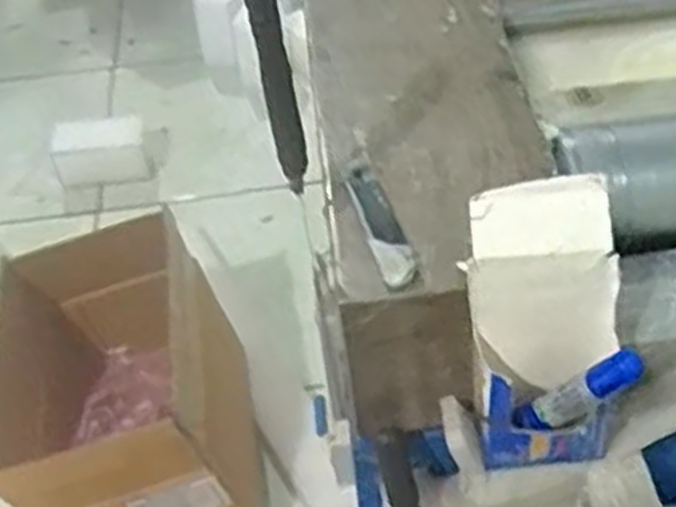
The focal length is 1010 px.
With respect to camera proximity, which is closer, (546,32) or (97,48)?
(546,32)

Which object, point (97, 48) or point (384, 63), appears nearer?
point (384, 63)

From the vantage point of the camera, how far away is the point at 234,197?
5.204 ft

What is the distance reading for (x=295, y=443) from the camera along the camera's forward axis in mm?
1176

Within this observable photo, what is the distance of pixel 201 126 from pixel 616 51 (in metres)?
1.204

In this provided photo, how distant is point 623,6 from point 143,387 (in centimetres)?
63.4

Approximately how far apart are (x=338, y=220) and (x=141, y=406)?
23.92 inches

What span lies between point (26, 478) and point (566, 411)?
0.631 metres

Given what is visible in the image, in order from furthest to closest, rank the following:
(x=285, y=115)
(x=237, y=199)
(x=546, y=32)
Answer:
(x=237, y=199) → (x=546, y=32) → (x=285, y=115)

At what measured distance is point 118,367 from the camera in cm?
110.4

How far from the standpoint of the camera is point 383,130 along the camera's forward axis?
0.599m

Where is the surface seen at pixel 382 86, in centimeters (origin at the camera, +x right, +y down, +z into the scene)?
(2.8, -10.6, 63.5)

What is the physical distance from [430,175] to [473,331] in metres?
0.095

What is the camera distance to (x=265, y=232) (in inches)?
60.64

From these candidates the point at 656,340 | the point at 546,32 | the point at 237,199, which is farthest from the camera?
the point at 237,199

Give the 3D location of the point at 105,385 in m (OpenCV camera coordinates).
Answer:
(-0.250, 0.142, 1.099)

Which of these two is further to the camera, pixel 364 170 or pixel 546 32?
pixel 546 32

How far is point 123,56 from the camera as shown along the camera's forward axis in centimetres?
185.0

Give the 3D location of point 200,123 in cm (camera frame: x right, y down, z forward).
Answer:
(-25.1, -23.7, 184.8)

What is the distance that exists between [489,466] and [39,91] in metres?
1.596

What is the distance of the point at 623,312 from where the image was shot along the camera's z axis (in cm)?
54.7

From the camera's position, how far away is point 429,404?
574mm

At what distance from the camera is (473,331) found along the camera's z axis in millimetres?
530
